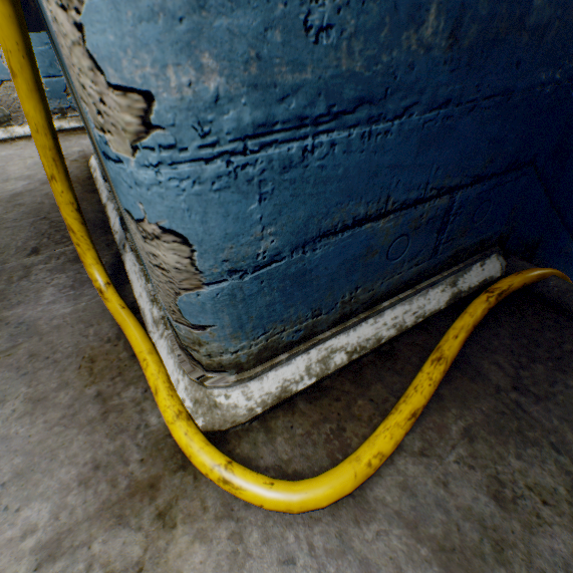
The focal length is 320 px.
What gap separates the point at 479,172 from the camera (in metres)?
1.24

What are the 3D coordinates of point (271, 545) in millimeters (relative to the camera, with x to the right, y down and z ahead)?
(-44, 742, 938)

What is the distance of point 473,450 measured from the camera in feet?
3.66

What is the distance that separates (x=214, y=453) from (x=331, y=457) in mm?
395

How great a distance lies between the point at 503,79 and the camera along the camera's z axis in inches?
39.9

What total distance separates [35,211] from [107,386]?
6.74 ft

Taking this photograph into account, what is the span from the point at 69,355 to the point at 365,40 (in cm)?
164

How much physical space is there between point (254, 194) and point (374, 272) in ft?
2.15

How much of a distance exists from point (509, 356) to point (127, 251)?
2.04m

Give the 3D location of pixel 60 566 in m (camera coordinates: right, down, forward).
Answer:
(-0.64, 0.79, 0.92)

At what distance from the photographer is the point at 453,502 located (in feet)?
3.29

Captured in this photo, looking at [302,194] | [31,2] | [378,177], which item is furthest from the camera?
[31,2]

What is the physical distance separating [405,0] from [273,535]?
1.42m

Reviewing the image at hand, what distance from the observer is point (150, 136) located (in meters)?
0.62

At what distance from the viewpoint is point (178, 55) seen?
0.55m

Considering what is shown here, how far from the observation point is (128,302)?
1.72 metres

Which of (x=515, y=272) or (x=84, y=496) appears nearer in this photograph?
(x=84, y=496)

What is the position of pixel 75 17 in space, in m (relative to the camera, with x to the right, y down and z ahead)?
(-0.35, -0.44, 0.52)

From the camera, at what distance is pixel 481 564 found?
90 centimetres

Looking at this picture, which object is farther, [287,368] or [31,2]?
[31,2]

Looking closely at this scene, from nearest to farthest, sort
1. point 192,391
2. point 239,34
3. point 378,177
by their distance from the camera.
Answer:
point 239,34, point 378,177, point 192,391

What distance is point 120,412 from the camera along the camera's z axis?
4.11ft

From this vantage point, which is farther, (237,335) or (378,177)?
(237,335)
